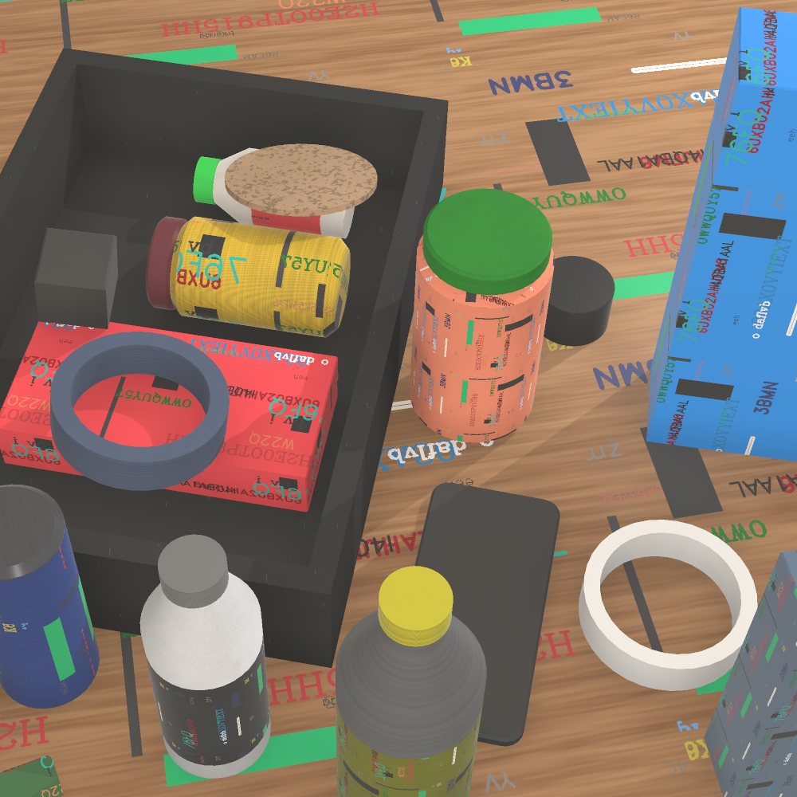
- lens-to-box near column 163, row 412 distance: 0.858 metres.
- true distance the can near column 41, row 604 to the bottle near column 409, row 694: 0.193 metres.
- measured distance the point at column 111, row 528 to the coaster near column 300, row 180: 0.248 metres.
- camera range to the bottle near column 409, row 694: 0.621 metres.
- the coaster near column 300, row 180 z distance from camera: 0.935 metres.
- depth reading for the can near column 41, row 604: 0.706 metres.
